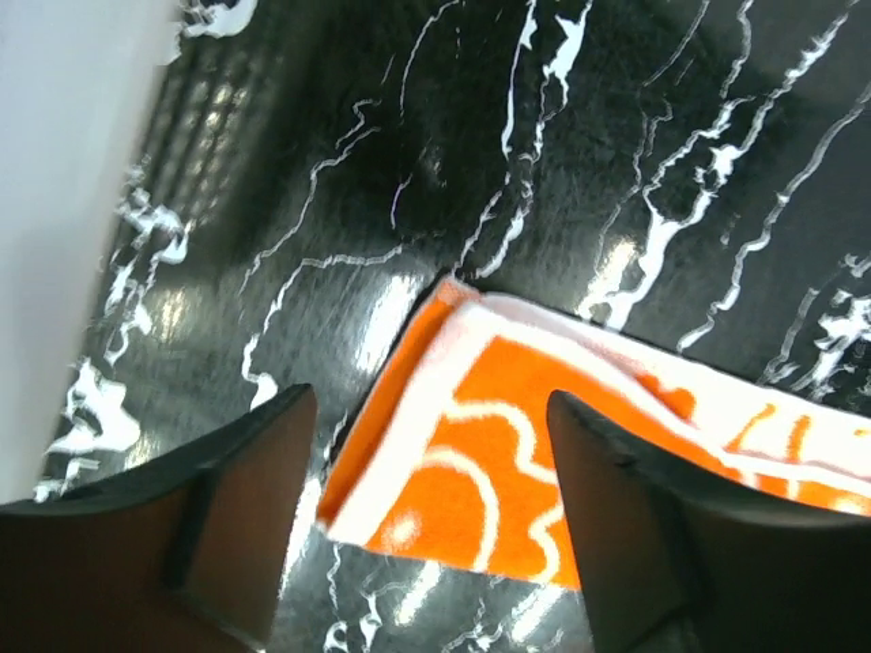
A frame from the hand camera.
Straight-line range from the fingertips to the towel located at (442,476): 70 mm.
